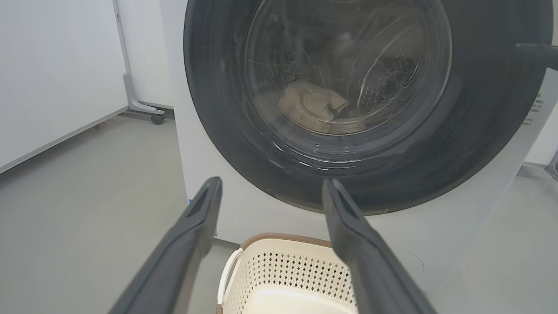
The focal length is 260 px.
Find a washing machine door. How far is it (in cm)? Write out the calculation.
Position in the image: (485, 110)
Endpoints: (188, 87), (539, 87)
Size in pixels = 539 - 188 = 351 px
True size ≈ 46.7 cm
Depth = focal length · true size / size in pixels = 260 · 46.7 / 351 = 34.6 cm
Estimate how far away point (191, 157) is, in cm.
56.4
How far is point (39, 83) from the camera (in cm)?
89.7
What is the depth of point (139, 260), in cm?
64.1
